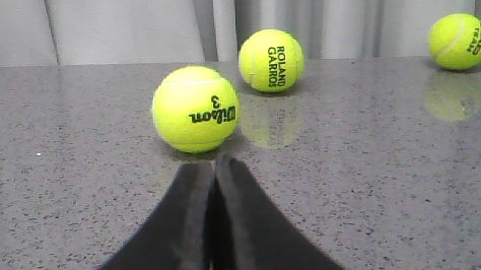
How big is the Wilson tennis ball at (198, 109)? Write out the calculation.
Physical span ≈ 6.7 cm
Opposite edges: (151, 109), (238, 109)
Span in pixels = 238 − 151 = 87 px
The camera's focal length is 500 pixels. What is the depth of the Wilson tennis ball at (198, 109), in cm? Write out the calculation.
Depth = focal length × physical span ÷ span in pixels = 500 × 6.7 ÷ 87 = 38.5 cm
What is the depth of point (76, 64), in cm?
68.0
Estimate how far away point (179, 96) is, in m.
0.368
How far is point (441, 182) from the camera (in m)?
0.341
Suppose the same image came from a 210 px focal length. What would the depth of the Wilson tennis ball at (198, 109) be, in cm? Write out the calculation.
Depth = focal length × physical span ÷ span in pixels = 210 × 6.7 ÷ 87 = 16.2 cm
